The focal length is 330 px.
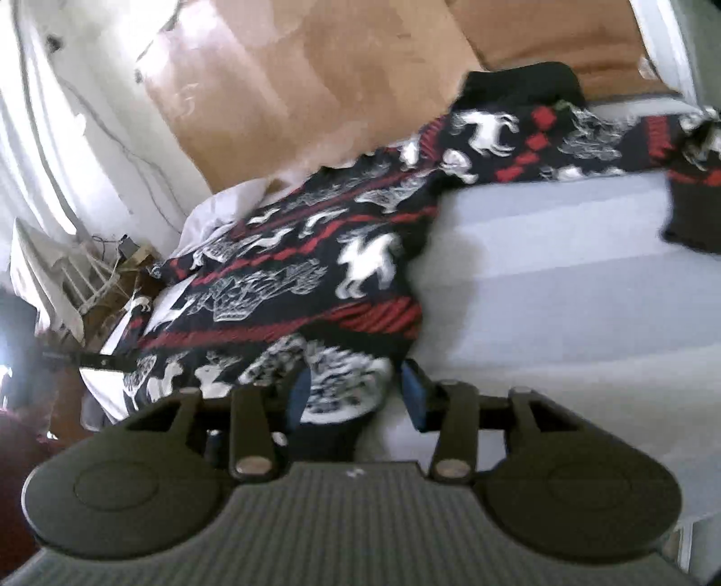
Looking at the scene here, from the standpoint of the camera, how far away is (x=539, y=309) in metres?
0.16

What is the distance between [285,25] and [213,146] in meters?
0.38

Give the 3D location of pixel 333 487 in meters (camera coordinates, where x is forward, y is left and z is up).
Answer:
(0.051, 0.004, -0.034)

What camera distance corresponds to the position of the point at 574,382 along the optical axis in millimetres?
120

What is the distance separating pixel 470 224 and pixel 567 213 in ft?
0.26

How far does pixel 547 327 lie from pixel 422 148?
26.7 centimetres

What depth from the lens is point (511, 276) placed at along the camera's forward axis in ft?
0.62

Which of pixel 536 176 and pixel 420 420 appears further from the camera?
pixel 536 176

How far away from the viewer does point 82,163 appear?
2.577ft

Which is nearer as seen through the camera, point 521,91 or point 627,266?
point 627,266

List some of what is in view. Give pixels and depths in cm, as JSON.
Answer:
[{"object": "table", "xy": [563, 293], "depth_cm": 15.9}]

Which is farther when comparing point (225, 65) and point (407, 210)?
point (225, 65)

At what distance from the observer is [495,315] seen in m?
0.17

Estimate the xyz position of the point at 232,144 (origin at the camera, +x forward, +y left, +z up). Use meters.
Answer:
(0.760, 0.308, 0.371)

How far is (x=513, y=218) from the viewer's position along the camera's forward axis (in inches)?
9.04

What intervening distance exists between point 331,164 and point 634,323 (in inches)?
26.90

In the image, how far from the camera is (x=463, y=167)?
301 mm

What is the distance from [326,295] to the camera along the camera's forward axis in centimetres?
24.4
